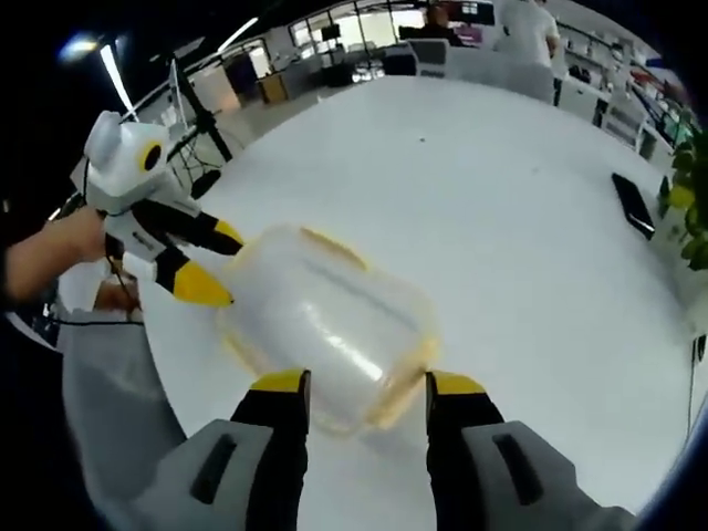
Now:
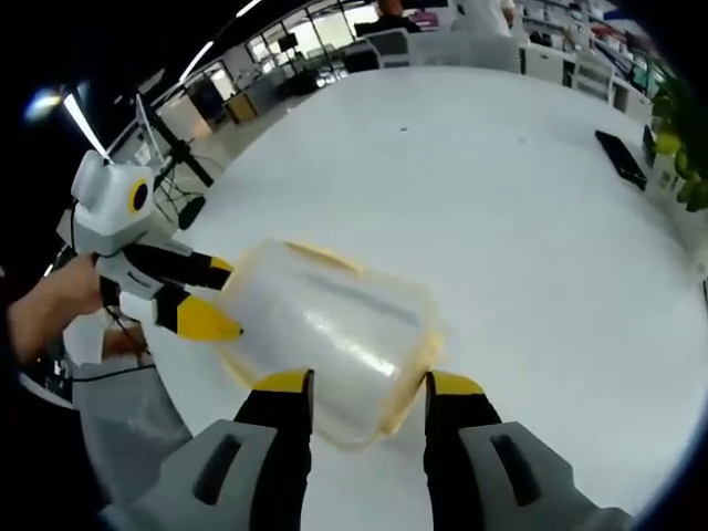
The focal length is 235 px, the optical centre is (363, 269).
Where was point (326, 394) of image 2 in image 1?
hidden
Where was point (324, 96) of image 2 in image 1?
[357, 92]
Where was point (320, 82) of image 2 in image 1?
[355, 77]
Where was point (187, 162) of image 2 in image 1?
[210, 133]
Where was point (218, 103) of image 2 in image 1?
[252, 80]
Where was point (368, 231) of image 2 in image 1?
[374, 232]
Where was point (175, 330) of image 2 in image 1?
[171, 290]
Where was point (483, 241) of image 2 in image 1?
[483, 261]
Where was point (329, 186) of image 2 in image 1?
[344, 181]
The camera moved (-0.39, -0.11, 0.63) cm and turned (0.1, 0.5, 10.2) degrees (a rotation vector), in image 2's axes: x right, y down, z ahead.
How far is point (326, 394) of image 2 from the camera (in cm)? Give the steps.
Same point in image 1: hidden, so can't triangulate
Depth by eye ~ 17.0 cm
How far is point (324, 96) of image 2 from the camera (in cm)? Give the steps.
Same point in image 1: (357, 92)
Lens distortion: too large to triangulate
Depth by eye ~ 64.5 cm
